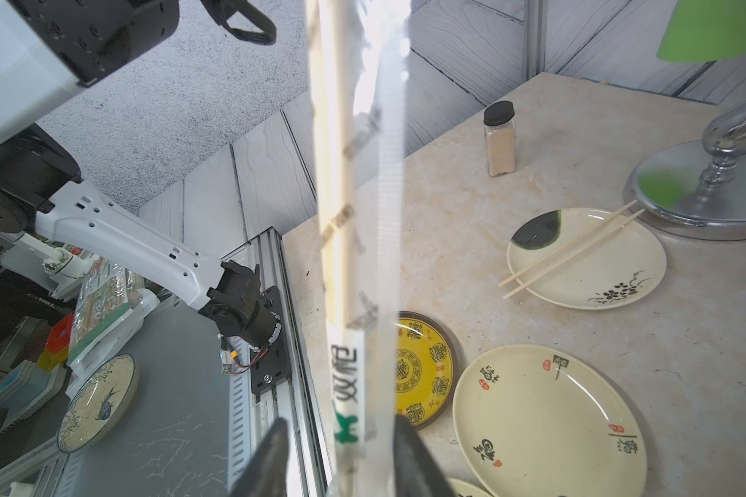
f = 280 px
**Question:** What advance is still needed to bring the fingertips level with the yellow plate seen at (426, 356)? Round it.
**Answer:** roughly 22 cm

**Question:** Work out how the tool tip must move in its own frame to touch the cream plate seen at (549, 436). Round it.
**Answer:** right: 20 cm, down: 18 cm and forward: 11 cm

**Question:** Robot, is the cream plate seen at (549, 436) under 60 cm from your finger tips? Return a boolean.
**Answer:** true

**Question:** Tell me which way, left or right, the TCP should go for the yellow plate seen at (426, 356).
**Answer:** right

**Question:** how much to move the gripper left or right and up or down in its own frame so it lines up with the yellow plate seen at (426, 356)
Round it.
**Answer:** right: 11 cm and down: 18 cm

